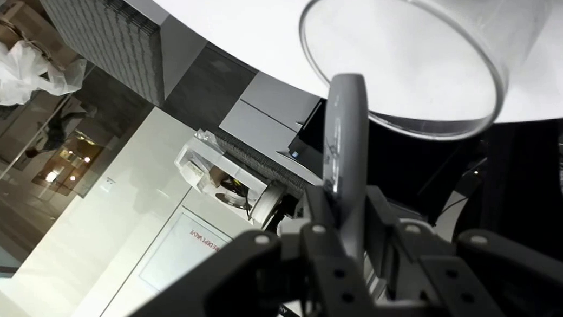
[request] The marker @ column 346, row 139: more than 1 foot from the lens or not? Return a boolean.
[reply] False
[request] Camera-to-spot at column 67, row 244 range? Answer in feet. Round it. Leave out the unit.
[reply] 13
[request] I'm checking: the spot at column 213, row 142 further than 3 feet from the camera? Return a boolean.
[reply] True
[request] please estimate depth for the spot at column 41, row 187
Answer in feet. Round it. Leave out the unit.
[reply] 13
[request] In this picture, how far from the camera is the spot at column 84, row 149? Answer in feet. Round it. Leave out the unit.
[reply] 14
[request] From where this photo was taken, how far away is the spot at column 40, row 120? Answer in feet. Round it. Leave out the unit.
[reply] 13
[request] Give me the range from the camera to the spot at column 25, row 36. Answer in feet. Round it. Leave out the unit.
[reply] 6
